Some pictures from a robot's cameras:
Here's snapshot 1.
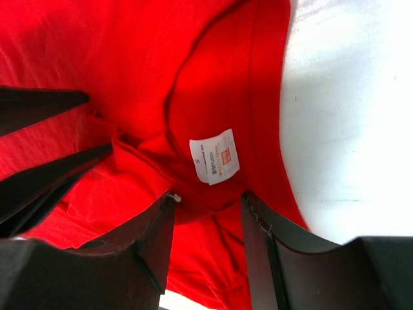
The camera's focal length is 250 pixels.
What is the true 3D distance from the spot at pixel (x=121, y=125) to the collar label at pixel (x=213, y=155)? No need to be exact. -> 7 centimetres.
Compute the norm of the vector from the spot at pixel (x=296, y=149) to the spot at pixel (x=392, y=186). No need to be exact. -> 5 centimetres.
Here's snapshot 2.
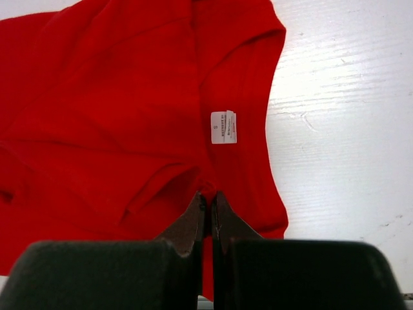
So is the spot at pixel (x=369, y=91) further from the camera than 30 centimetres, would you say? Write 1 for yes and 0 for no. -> 0
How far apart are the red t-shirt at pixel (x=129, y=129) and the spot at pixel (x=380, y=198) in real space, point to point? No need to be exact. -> 22 centimetres.
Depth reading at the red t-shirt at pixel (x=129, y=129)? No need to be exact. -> 21 centimetres.
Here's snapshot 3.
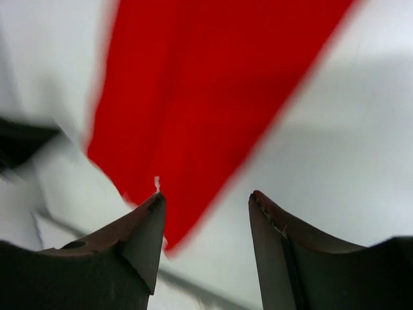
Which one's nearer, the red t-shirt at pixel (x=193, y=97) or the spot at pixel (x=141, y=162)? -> The red t-shirt at pixel (x=193, y=97).
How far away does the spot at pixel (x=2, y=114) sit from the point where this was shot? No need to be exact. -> 60 centimetres.
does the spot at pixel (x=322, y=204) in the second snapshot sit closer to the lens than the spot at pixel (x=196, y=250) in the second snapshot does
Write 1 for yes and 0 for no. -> 0
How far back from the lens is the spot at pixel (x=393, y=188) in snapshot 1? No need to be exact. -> 12 centimetres.
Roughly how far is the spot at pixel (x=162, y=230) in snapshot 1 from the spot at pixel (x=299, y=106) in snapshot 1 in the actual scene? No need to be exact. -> 8 centimetres.
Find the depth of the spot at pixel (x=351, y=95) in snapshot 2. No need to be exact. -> 19 centimetres.
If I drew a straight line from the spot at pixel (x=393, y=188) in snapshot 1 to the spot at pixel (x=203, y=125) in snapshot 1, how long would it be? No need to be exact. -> 10 centimetres.
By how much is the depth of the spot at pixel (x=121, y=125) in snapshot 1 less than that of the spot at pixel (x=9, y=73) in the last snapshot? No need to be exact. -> 38 centimetres.
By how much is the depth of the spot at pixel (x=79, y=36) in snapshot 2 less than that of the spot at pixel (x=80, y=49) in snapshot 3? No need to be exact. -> 18 centimetres.
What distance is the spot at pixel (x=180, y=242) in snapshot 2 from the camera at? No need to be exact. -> 7 centimetres.
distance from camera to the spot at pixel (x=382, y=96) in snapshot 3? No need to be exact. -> 18 centimetres.
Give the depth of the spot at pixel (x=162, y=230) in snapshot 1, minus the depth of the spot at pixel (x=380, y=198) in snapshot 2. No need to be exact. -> -11 centimetres.
